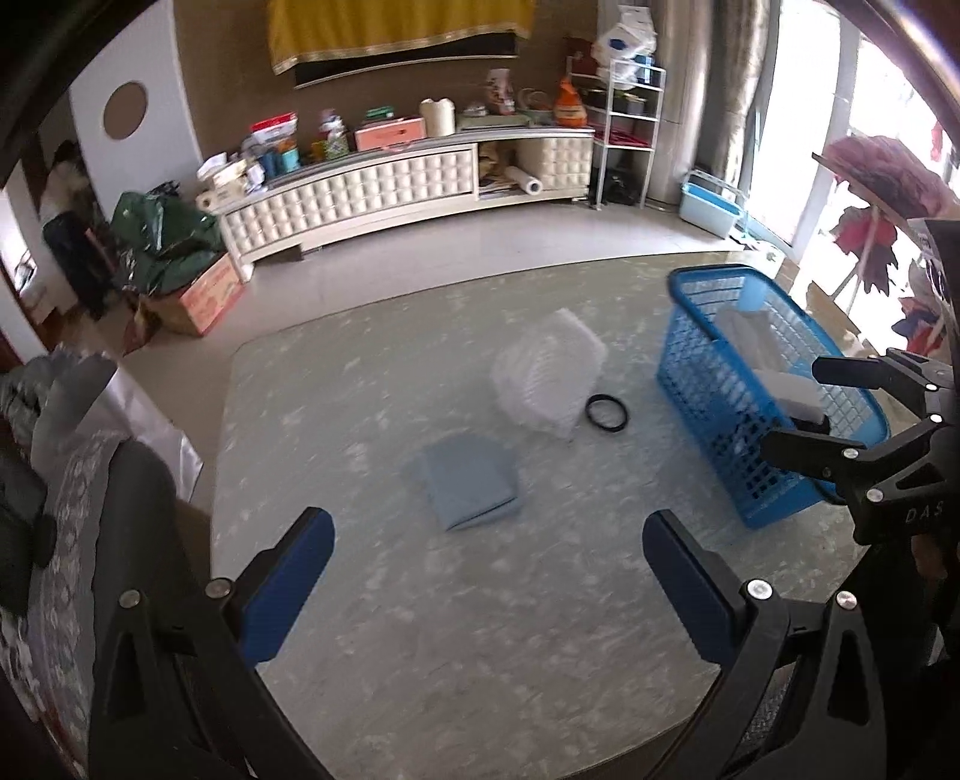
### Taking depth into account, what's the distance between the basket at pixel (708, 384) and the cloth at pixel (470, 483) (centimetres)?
About 22.7 centimetres, straight-line.

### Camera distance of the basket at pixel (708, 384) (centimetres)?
It's 28.0 centimetres away.

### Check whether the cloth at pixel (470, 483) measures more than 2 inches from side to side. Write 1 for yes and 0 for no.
1

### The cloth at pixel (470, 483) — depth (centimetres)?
31.0 centimetres from the camera.

